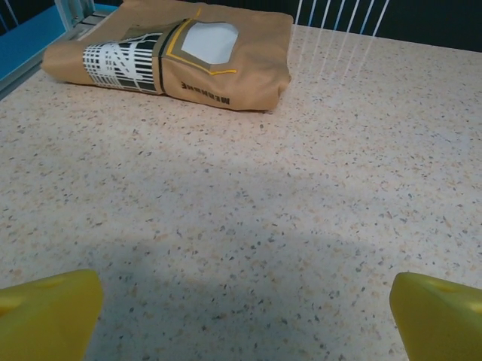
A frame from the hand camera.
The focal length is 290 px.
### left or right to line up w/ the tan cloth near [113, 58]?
left

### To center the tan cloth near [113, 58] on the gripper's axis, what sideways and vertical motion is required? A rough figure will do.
11 centimeters left, 5 centimeters up

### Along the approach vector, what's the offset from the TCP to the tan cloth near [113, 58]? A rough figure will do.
18 centimeters

